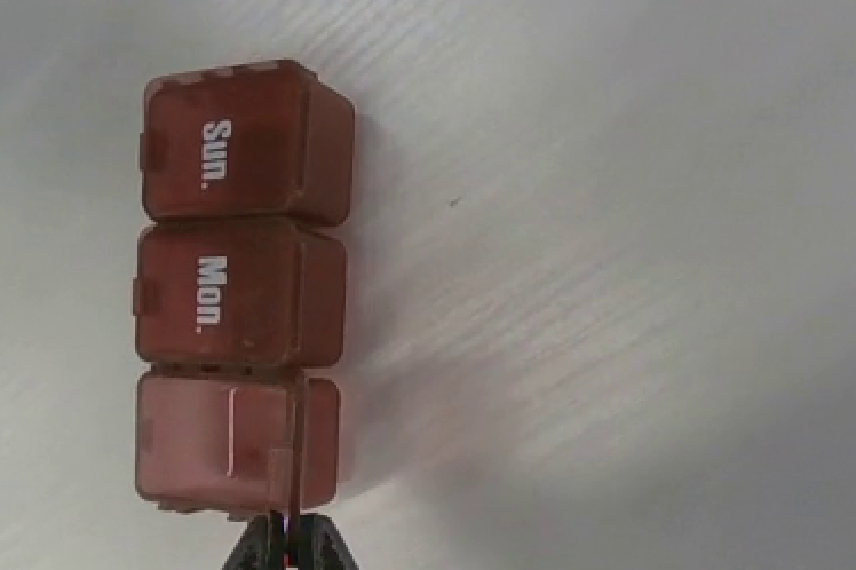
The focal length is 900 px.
For my lab report, what is the width of the containers at pixel (239, 294) (cm)? 2.8
Tell me the distance from the camera to the containers at pixel (239, 294). Use cm. 16.7
In the real world, how long is the containers at pixel (239, 294) (cm)? 4.1
